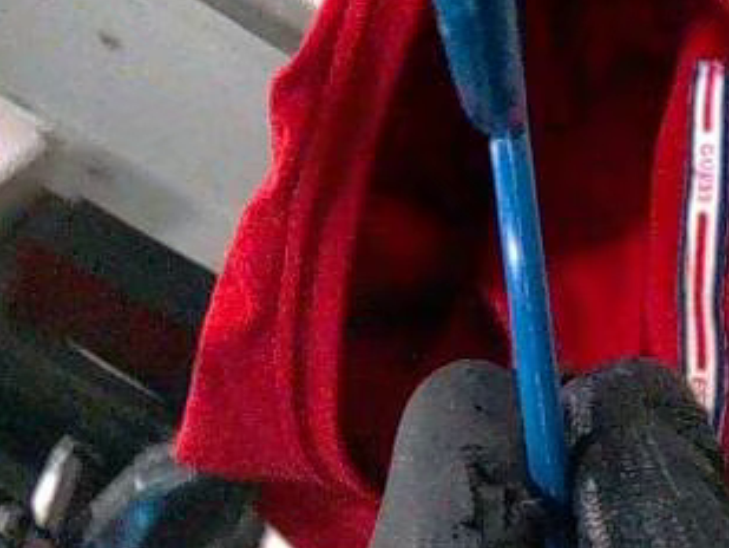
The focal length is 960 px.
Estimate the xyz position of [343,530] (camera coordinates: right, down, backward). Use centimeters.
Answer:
(-0.5, 6.6, -24.4)

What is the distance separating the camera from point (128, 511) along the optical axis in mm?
251

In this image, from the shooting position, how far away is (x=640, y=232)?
0.21 meters

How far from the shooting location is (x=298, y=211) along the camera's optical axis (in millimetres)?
193

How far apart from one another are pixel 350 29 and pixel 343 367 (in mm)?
75

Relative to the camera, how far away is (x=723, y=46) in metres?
0.19

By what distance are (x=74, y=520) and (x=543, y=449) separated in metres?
0.22

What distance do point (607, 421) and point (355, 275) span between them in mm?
145

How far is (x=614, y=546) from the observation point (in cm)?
6.2

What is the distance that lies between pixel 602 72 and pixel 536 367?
15.7 cm

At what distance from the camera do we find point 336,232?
0.634 ft

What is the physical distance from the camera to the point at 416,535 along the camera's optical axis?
0.07m

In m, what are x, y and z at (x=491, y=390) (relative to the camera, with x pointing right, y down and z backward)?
(0.011, 0.010, -0.083)

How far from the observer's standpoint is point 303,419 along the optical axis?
20.1 cm

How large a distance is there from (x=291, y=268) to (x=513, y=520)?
0.13 meters

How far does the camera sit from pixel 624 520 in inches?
2.51

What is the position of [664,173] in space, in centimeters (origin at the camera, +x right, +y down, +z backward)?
(6.3, -2.1, -19.7)
